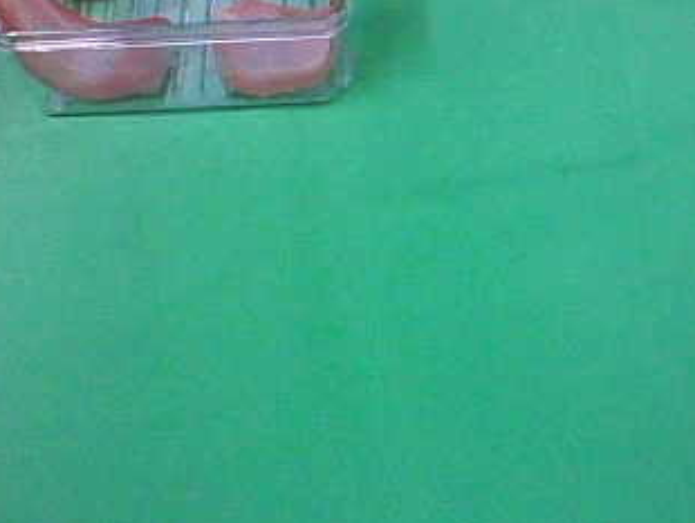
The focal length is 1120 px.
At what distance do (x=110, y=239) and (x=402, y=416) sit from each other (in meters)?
0.125

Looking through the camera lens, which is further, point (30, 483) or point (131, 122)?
point (131, 122)

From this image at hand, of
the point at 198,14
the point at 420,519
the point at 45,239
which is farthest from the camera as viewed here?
the point at 198,14

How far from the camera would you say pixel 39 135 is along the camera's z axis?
426 mm

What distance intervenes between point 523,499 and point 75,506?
0.136m

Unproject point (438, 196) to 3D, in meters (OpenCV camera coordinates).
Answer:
(0.033, -0.023, 0.401)

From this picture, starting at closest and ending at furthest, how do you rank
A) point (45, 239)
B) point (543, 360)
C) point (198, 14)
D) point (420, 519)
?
point (420, 519), point (543, 360), point (45, 239), point (198, 14)

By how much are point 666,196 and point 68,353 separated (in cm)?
21.3

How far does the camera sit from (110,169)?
0.416 metres

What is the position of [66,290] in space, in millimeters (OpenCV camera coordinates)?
(-97, 10, 387)

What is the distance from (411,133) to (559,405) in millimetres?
121

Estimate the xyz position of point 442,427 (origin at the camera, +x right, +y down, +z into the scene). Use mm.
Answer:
(30, 52, 351)

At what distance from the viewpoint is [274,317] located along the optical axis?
37.7 centimetres

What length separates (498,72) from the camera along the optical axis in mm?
432

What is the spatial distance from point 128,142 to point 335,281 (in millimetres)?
102

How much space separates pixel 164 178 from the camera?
412 mm

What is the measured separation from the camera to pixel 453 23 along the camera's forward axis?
0.448 m

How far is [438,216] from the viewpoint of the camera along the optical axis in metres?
0.396

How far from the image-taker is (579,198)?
397 millimetres

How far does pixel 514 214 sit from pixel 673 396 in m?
0.084

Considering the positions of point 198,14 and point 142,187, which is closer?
point 142,187

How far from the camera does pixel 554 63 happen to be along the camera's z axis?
1.422ft

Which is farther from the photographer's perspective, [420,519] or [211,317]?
[211,317]
